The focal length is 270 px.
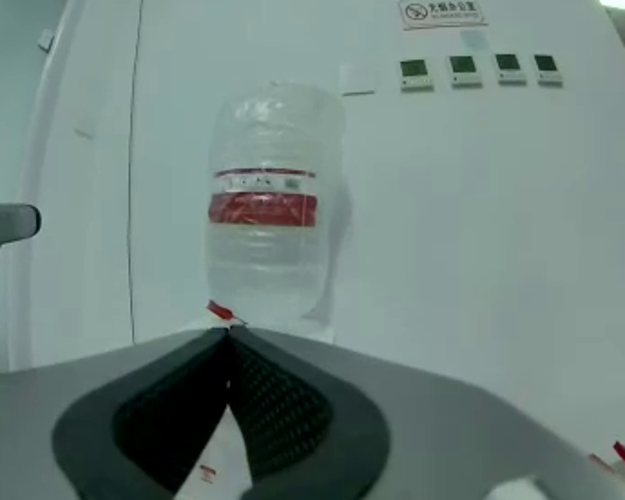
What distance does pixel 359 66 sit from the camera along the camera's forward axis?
68.3 cm

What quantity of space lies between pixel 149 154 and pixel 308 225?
2.183ft

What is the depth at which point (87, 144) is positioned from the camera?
78.2cm

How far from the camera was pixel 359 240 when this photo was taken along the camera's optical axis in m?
0.71

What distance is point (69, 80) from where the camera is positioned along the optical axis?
2.096 ft

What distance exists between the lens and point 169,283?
0.78 metres

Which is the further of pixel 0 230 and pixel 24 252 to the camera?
pixel 24 252

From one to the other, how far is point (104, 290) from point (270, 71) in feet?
3.17

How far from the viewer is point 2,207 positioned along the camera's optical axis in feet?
0.35

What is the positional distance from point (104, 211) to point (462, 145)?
1173mm

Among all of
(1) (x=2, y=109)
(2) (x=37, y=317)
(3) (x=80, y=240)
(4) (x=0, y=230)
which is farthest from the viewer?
(3) (x=80, y=240)

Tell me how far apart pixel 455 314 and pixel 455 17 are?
81.6 cm

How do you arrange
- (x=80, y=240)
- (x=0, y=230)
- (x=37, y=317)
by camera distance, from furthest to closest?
(x=80, y=240), (x=37, y=317), (x=0, y=230)

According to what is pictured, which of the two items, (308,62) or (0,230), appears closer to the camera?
(0,230)

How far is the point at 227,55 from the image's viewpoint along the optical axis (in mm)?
730

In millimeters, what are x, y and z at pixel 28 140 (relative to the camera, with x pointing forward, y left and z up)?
(548, 946, 335)

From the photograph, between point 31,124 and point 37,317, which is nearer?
point 31,124

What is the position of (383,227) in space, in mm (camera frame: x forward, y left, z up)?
(702, -176, 53)

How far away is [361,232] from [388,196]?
0.368ft

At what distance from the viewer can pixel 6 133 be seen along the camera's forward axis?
47.7 centimetres

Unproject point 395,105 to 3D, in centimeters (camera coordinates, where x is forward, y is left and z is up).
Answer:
(68.0, -23.9, 36.7)

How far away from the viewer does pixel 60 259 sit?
73.9 centimetres

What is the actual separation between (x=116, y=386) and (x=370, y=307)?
2.253 ft
